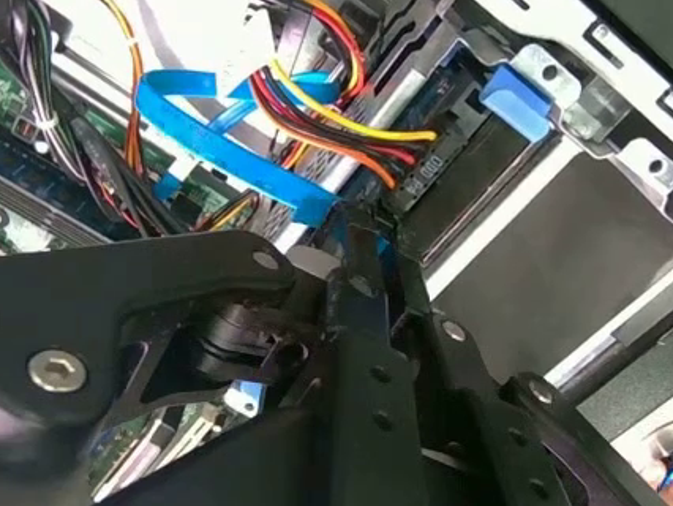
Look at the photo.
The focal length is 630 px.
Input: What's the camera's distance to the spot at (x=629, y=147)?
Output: ~15.0 cm
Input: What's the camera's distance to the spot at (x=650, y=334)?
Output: ~15.9 cm
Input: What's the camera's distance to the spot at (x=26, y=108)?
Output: ~29.2 cm
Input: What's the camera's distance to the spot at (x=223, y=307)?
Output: ~10.3 cm
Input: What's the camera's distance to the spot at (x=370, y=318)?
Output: ~11.2 cm
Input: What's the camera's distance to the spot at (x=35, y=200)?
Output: ~29.0 cm
